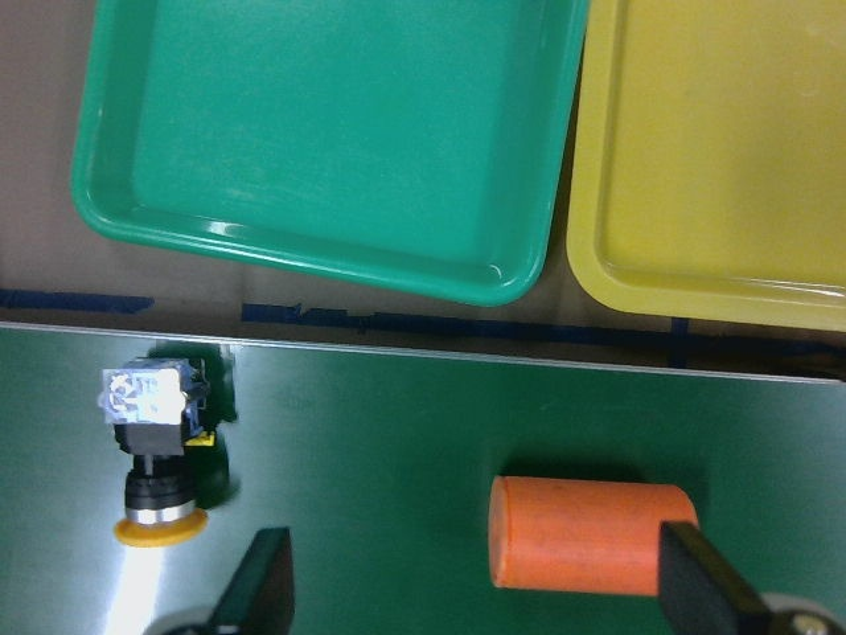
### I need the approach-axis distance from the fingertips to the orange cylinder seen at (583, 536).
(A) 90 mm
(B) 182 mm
(A) 90 mm

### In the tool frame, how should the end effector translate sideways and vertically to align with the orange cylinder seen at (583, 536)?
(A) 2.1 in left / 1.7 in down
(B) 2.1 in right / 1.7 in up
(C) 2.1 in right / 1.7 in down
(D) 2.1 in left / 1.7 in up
(C) 2.1 in right / 1.7 in down

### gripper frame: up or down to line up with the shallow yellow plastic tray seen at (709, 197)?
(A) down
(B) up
(B) up

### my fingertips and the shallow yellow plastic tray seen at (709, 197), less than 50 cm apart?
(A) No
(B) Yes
(B) Yes

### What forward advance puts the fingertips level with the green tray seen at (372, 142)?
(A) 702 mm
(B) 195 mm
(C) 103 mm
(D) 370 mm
(B) 195 mm

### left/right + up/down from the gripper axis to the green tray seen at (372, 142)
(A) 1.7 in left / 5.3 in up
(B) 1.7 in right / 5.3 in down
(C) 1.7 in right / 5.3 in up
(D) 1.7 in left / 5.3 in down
(A) 1.7 in left / 5.3 in up

